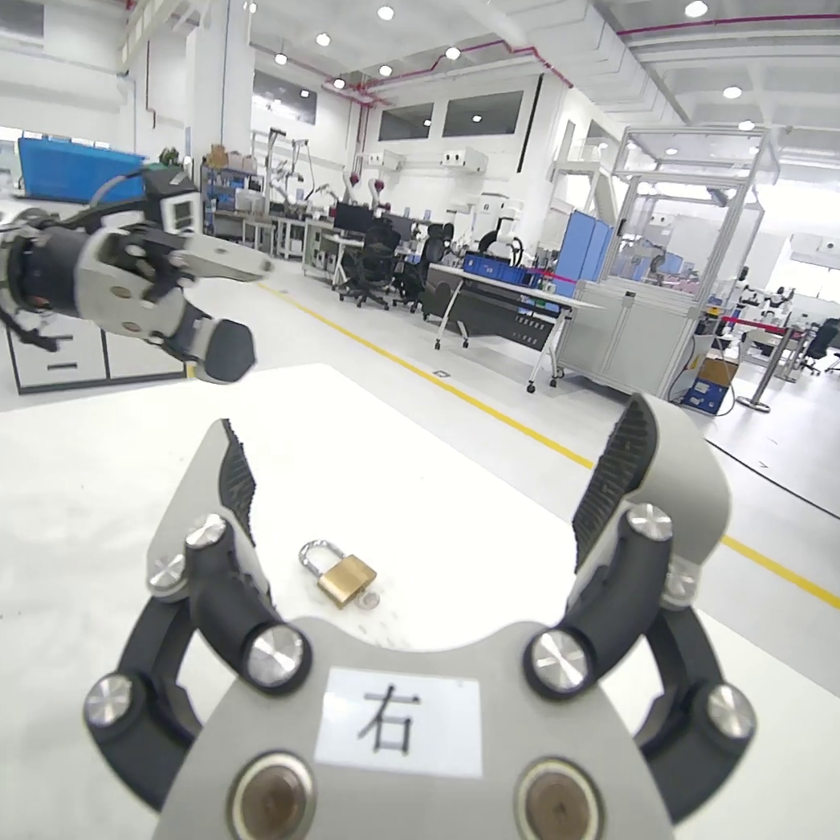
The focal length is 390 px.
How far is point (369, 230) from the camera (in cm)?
442.2
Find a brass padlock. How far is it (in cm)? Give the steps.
Position in the image: (351, 576)
Edges: (317, 584), (346, 555)
Size in pixels = √((346 - 317)² + (584 - 555)²) = 41 px
Real size ≈ 3.7 cm
Distance = focal length × real size / size in pixels = 390 × 3.7 / 41 = 35.2 cm
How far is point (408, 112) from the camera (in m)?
6.04
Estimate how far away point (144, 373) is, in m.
2.08
